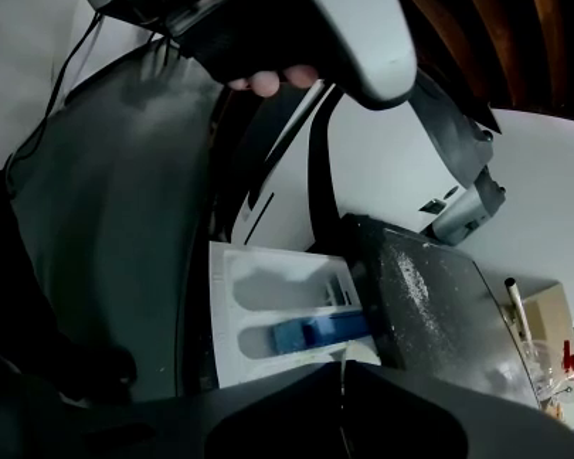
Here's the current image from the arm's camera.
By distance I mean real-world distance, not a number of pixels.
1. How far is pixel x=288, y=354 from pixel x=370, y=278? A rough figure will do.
The straight-line distance between pixel x=288, y=354 and pixel x=370, y=278 is 0.11 metres.
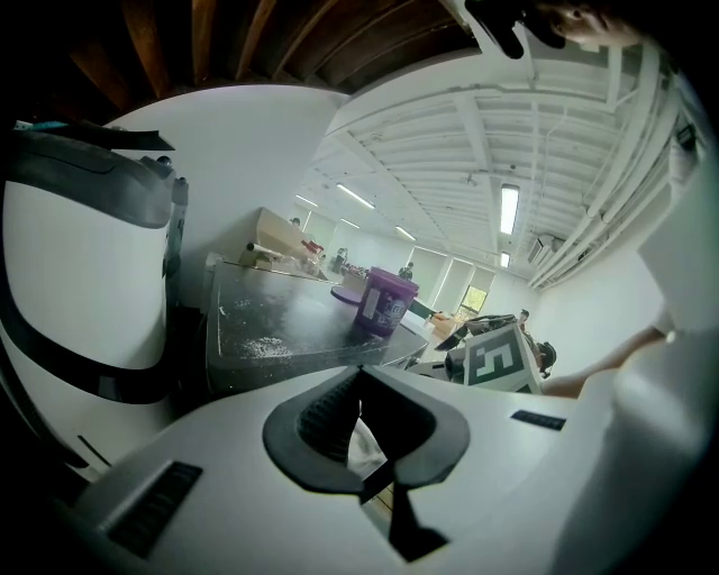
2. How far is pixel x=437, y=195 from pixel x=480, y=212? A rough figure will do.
The straight-line distance between pixel x=437, y=195 and pixel x=480, y=212 is 0.85 metres.
